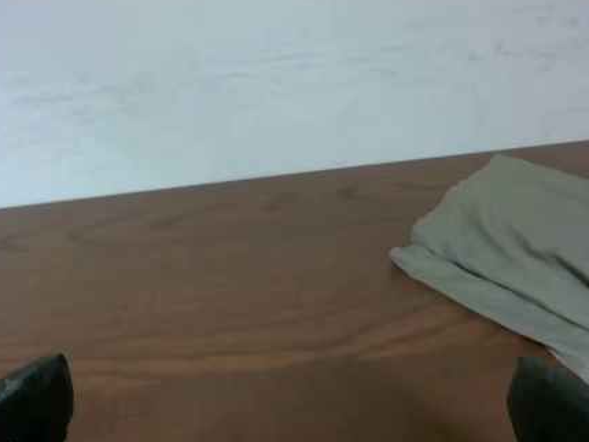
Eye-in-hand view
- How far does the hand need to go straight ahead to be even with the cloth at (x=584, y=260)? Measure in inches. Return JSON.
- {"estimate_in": 10}
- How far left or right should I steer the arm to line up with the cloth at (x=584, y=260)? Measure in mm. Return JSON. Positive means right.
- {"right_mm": 244}
